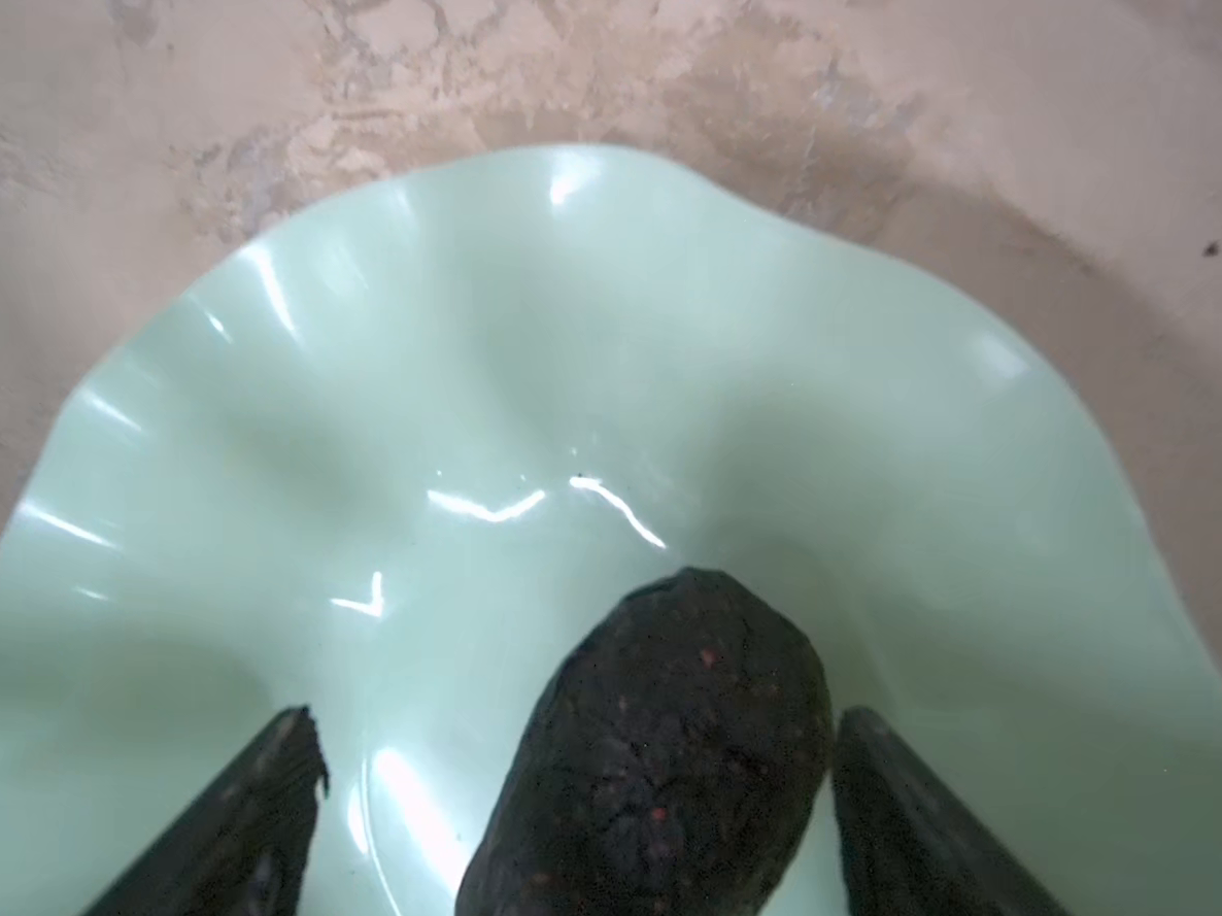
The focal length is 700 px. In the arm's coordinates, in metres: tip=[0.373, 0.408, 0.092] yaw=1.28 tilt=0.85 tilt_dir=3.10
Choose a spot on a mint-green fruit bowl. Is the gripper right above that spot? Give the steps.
Mint-green fruit bowl: at (535, 377)
Spot straight below the gripper: (655, 705)
Error right in the picture ≈ -0.021 m
Error up in the picture ≈ 0.068 m
Picture right, in the arm's axes = (cos(yaw), sin(yaw)) = (cos(1.28), sin(1.28)) = (0.287, 0.958)
Picture up, in the arm's axes = (-sin(yaw), cos(yaw)) = (-0.958, 0.287)
Move = error right × picture right + error up × picture up = -0.021 × (0.287, 0.958) + 0.068 × (-0.958, 0.287) = (-0.071, -0.001) m
Goal = tip + move = (0.373, 0.408) + (-0.071, -0.001) = (0.302, 0.407) m
Length of the move = √((-0.071)² + (-0.001)²) = 0.071 m
Lined up (within 0.02 m)? 0.071 ≥ 0.02, so no
